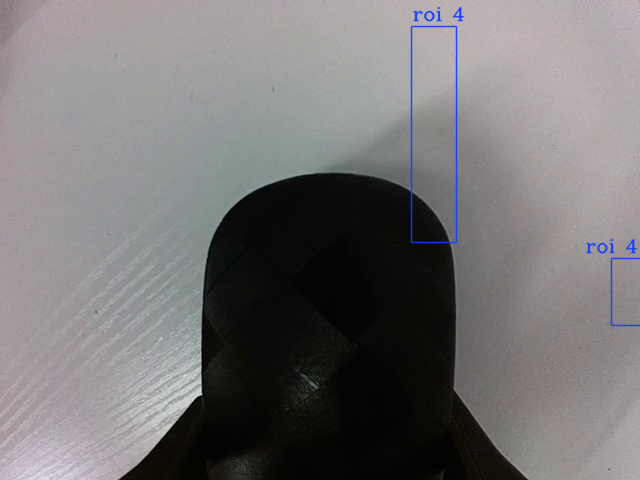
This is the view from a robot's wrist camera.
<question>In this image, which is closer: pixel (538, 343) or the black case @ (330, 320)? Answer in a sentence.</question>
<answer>Of pixel (538, 343) and the black case @ (330, 320), the lower depth value goes to the black case @ (330, 320).</answer>
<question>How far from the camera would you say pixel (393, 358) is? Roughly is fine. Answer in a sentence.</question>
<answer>Looking through the camera, pixel (393, 358) is about 7cm away.</answer>
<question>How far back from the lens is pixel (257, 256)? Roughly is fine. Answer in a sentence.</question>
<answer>The camera is separated from pixel (257, 256) by 8cm.</answer>
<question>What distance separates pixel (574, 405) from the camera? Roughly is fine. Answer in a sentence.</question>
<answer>Pixel (574, 405) is at a depth of 10cm.</answer>
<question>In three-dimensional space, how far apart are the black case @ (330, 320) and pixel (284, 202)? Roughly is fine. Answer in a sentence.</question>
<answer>Going straight from the black case @ (330, 320) to pixel (284, 202) covers 3cm.</answer>
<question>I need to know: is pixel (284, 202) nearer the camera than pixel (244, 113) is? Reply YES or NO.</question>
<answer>YES.</answer>
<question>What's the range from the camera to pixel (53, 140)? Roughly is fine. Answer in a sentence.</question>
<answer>From the viewpoint of this photo, pixel (53, 140) is 12cm away.</answer>
